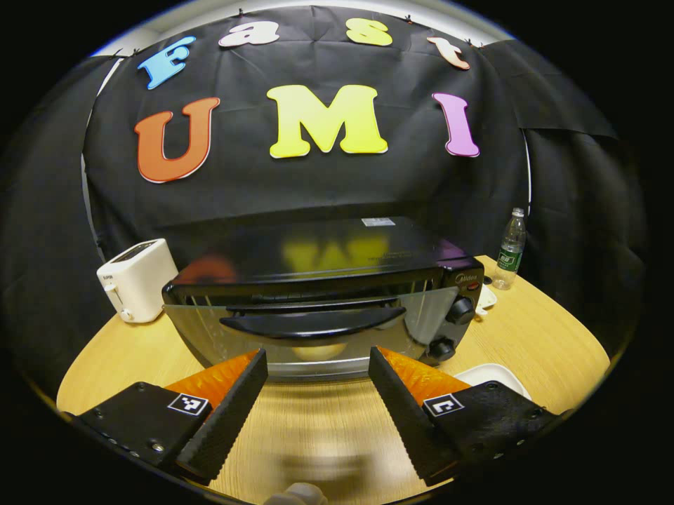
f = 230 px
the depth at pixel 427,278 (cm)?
18.6 centimeters
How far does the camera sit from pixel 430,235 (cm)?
26.0 centimeters
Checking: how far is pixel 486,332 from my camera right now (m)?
0.303 meters
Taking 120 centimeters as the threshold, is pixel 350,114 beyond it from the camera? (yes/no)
no
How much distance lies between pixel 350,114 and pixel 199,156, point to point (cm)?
42.6 centimeters
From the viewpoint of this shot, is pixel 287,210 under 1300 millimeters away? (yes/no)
yes
